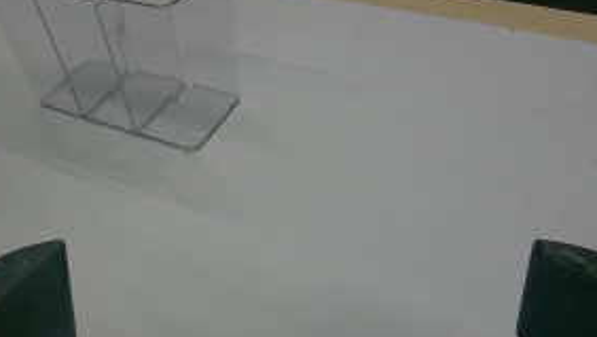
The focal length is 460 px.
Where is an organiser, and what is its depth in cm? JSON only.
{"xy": [119, 37], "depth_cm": 22.4}
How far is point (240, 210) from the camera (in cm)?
23.7
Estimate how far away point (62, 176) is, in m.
0.26
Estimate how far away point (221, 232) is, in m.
0.23
